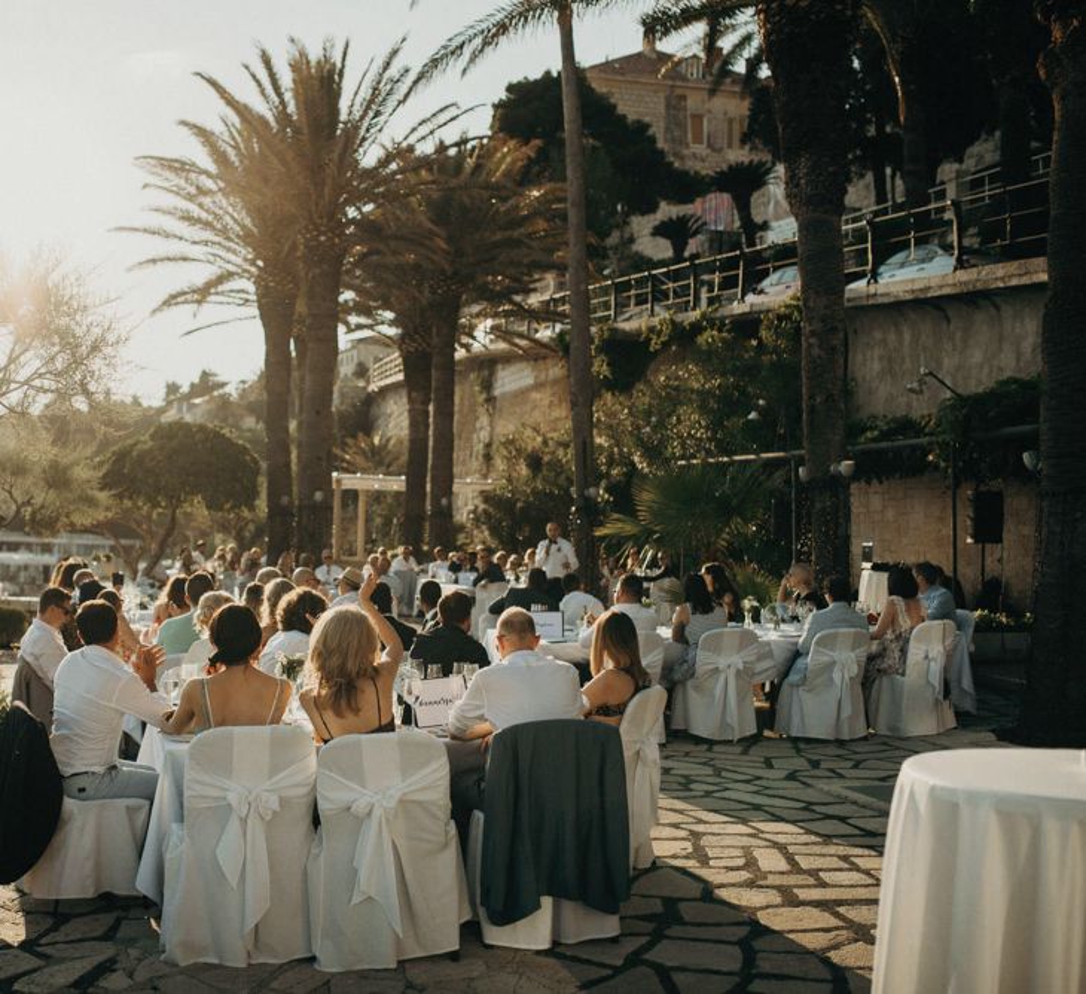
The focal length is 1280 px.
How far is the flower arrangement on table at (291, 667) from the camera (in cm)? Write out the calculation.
Opposite edges: (294, 655), (294, 684)
Real span ≈ 16.0 cm
Apparent span = 684 - 655 = 29 px
Depth = focal length × real span / apparent span = 1280 × 16.0 / 29 = 706.2 cm
